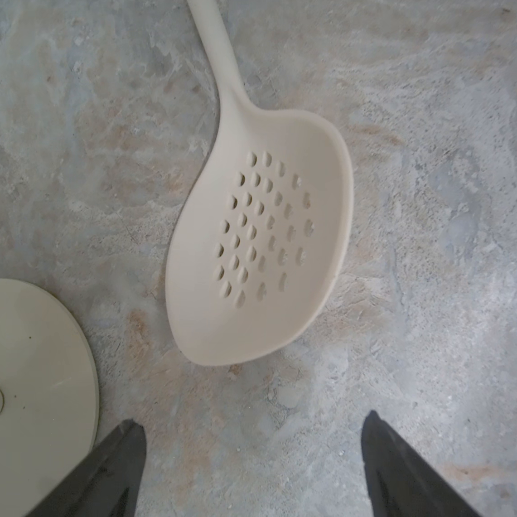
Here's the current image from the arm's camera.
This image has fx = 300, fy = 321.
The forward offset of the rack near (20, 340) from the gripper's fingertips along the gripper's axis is 7.7 cm.
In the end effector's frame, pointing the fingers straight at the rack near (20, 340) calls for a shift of 13.8 cm left and 3.3 cm down.
